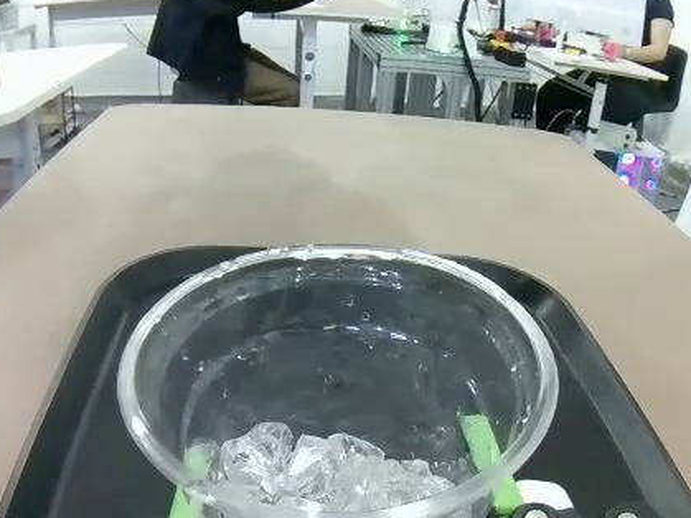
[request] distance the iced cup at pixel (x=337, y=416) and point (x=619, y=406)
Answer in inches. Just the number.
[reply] 6.6
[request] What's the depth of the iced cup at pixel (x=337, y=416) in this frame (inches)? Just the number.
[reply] 6.6
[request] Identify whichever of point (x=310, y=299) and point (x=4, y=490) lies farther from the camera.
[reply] point (x=4, y=490)
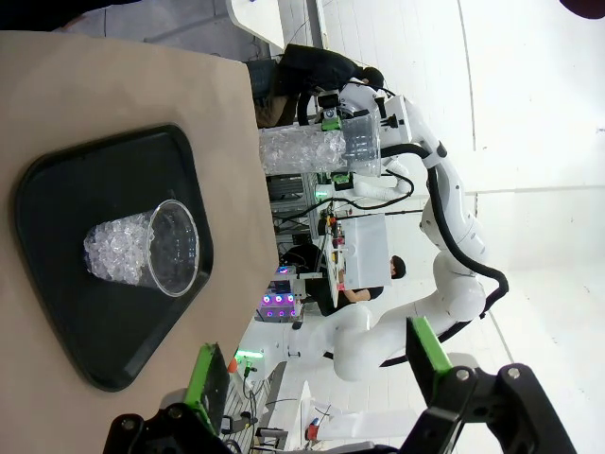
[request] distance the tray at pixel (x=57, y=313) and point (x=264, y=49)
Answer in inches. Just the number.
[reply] 146.2
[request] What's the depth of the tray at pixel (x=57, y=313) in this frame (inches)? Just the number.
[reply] 10.3
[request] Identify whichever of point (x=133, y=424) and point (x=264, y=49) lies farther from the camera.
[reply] point (x=264, y=49)
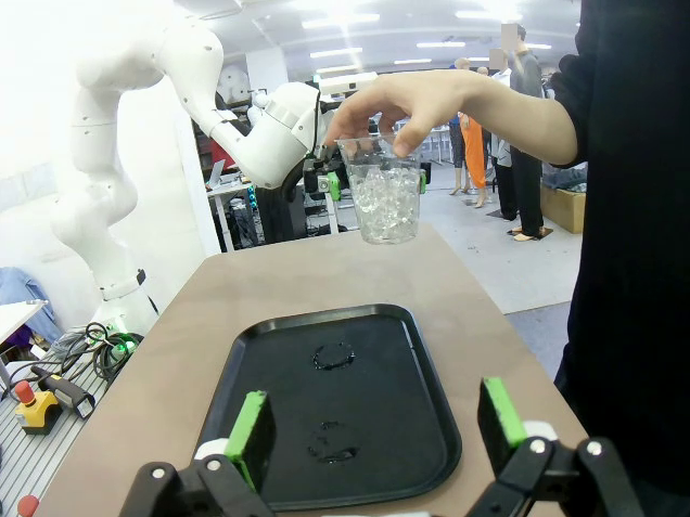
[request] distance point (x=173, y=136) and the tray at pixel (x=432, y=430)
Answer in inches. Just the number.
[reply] 72.0
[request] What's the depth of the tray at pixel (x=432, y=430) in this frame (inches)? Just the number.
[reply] 13.4
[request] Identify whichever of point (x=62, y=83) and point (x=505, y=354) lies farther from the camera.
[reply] point (x=62, y=83)
